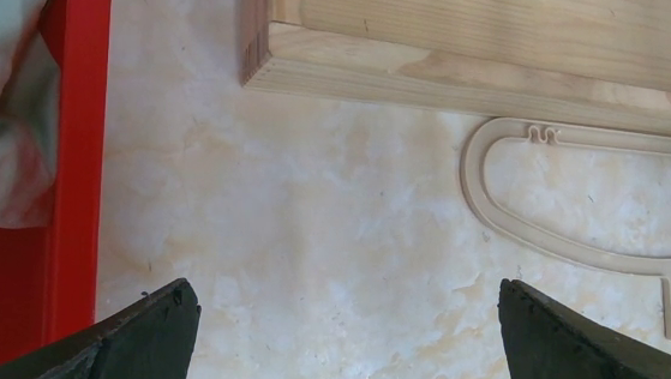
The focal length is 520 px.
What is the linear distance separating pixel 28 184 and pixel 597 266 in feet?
1.21

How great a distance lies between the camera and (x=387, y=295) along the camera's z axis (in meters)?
0.31

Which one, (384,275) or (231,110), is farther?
(384,275)

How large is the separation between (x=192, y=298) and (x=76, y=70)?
0.295 feet

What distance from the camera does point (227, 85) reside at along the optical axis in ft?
0.92

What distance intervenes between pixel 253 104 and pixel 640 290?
13.08 inches

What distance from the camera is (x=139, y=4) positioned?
268 mm

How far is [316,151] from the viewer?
29.8 cm

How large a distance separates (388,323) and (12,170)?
207 millimetres

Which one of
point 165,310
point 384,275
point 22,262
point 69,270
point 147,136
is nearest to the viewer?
point 165,310

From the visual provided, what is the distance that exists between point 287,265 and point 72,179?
5.20 inches

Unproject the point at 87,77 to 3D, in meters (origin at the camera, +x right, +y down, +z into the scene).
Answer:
(-0.086, -0.038, 0.183)

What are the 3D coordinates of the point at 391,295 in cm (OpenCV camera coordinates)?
(3.4, 6.4, 30.8)

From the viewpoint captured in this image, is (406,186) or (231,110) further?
(406,186)

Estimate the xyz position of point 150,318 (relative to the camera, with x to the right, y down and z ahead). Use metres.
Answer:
(-0.041, 0.029, 0.114)

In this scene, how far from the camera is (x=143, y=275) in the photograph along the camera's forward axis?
0.832 feet

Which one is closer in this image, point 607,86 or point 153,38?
point 153,38

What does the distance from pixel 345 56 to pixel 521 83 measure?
0.11 m

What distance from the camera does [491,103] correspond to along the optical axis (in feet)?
1.05

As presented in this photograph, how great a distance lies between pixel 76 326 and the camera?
0.17m

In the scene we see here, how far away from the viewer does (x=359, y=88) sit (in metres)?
0.29

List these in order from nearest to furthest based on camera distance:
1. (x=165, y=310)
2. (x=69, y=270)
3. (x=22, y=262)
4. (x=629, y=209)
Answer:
1. (x=165, y=310)
2. (x=69, y=270)
3. (x=22, y=262)
4. (x=629, y=209)

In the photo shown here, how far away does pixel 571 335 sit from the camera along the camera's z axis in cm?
9.8
